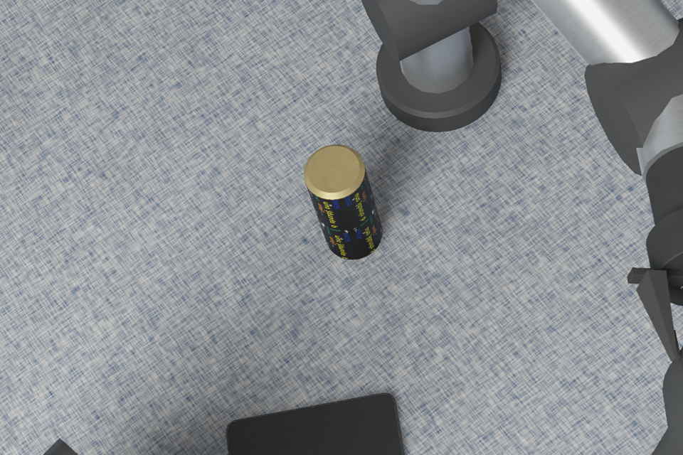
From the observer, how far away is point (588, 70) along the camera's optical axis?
1.225 metres

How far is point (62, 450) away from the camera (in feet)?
3.564

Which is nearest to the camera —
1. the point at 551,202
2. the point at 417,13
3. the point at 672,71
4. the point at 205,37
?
the point at 672,71

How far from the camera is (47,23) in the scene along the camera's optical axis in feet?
5.651

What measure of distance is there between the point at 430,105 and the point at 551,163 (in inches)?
4.86

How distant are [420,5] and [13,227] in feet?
1.514

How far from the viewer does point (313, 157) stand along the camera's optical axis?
1460 millimetres

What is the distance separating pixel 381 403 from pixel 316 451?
0.071 m

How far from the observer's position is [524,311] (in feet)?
4.972

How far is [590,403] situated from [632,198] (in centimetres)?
20.0

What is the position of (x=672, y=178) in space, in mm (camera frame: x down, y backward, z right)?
(-33, -1152, 224)

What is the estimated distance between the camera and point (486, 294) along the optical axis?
1528 mm

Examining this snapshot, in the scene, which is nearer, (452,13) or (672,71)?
(672,71)

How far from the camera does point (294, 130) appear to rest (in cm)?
162.8

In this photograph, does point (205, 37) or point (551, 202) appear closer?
point (551, 202)

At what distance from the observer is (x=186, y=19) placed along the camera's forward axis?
170.1 cm

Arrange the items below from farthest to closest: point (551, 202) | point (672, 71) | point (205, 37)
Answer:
point (205, 37)
point (551, 202)
point (672, 71)

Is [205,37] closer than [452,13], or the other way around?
[452,13]

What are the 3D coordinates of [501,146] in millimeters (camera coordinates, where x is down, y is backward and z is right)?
(-76, -1590, 149)

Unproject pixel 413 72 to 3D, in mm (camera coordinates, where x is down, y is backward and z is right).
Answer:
(-142, -1563, 66)

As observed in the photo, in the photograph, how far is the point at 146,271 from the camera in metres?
1.586

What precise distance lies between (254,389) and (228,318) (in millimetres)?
75

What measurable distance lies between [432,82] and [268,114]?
0.173 meters
